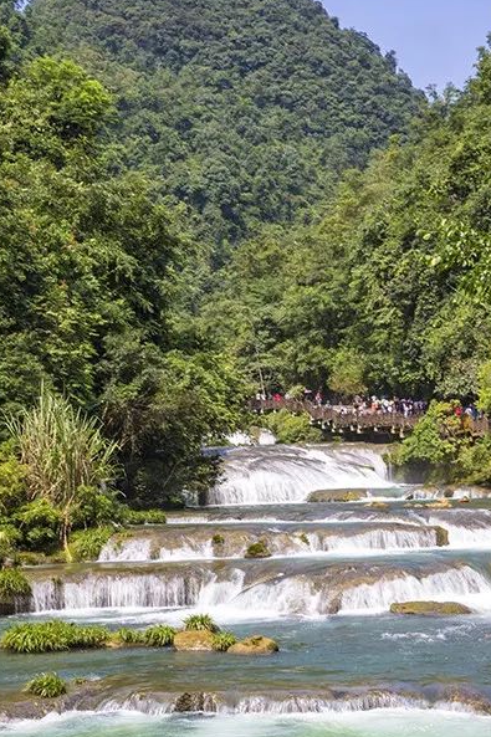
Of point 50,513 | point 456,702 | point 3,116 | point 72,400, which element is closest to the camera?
point 456,702

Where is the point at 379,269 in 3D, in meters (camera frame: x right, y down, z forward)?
(6.39, -4.73, 54.25)

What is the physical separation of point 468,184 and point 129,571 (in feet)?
104

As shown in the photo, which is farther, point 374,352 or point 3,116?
point 374,352

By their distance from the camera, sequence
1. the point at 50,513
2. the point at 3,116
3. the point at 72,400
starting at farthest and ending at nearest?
the point at 3,116, the point at 72,400, the point at 50,513

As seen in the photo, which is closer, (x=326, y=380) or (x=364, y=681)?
(x=364, y=681)

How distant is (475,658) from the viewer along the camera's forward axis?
16.2 metres

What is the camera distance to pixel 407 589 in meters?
21.0

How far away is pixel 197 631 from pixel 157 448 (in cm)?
1624

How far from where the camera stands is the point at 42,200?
36301 millimetres

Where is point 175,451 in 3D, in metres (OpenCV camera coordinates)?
(-2.07, 2.47, 34.08)

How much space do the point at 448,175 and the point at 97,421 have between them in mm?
24472

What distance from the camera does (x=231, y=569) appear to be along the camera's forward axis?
877 inches

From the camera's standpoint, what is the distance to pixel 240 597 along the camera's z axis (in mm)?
21495

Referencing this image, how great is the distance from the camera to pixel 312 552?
2543 centimetres

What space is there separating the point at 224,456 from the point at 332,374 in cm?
2162

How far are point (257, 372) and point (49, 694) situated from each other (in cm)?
5318

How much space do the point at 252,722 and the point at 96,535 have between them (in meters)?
12.6

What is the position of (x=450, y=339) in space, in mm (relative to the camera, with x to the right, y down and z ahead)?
(8343, -1164, 46417)

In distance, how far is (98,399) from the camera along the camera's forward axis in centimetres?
3245

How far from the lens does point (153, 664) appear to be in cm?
1652

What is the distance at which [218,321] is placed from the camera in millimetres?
72796

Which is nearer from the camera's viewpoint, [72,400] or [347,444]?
[72,400]
